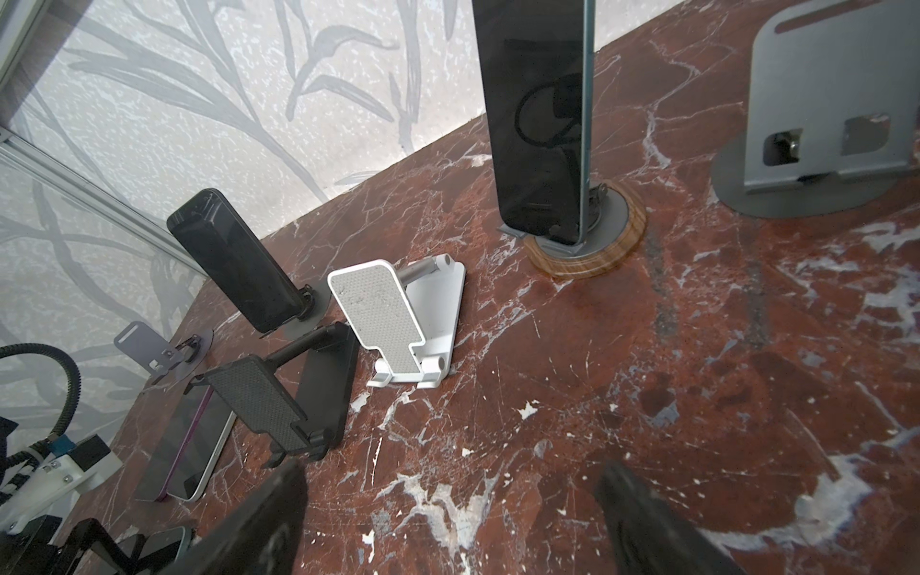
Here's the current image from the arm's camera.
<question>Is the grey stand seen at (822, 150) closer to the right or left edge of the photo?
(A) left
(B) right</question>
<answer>B</answer>
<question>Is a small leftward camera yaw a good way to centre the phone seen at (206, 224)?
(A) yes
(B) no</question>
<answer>A</answer>
